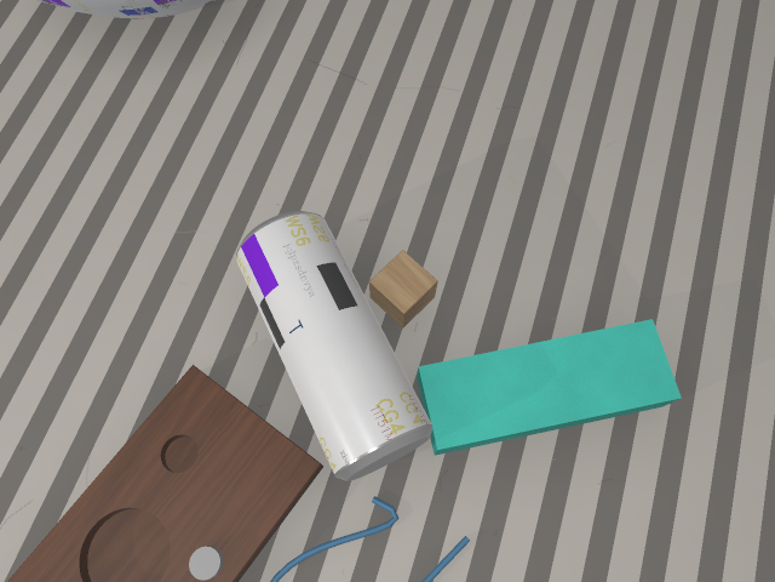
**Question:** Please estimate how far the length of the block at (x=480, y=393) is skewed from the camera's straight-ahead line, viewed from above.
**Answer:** 79°.

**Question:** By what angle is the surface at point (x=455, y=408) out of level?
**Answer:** 0°.

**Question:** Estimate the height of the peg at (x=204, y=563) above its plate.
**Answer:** 0.3 inches.

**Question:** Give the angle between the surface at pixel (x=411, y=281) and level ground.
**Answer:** 0°.

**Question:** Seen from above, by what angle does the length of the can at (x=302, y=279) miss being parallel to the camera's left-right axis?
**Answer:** 63°.

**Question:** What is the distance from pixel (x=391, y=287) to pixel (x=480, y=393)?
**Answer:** 2.8 inches.

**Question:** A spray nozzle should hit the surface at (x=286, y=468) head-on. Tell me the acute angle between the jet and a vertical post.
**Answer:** 0°.

